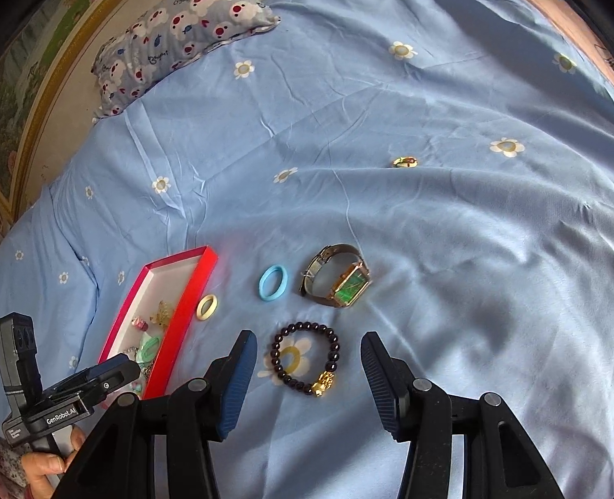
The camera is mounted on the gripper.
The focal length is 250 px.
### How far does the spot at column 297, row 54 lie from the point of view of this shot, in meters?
0.406 meters

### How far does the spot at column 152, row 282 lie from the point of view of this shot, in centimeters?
44.0 centimeters

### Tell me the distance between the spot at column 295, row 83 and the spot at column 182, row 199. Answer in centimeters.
35.5 centimeters

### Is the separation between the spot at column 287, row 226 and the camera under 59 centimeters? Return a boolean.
true

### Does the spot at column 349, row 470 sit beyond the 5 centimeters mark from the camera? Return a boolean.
true

